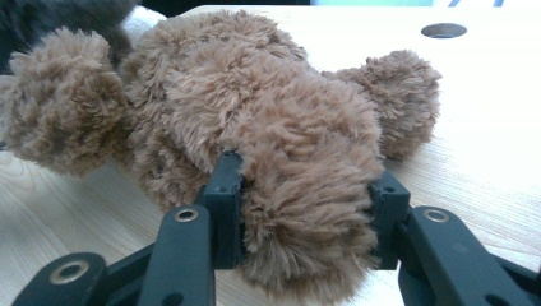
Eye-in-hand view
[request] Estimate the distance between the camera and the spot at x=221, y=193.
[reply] 73 mm
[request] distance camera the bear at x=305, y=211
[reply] 75 mm
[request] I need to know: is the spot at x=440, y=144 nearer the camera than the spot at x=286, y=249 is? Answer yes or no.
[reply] no
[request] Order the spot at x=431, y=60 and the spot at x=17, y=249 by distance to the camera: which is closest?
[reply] the spot at x=17, y=249
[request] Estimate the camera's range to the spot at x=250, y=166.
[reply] 80 mm
